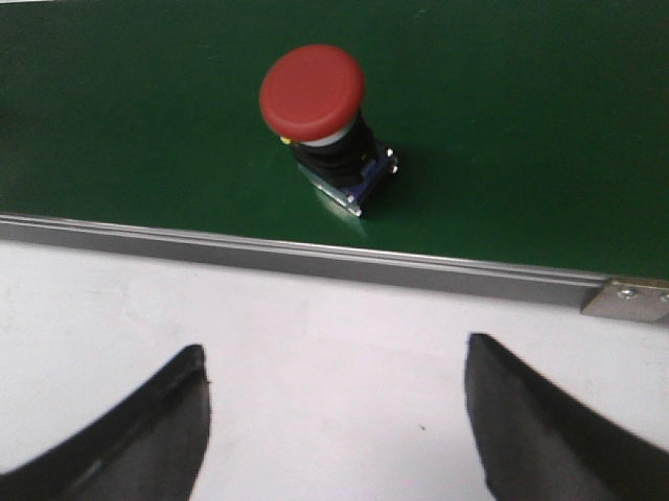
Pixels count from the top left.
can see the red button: yes
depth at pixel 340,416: 28.0 centimetres
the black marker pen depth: can't see any black marker pen
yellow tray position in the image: yellow tray not found
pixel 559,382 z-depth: 26.0 centimetres
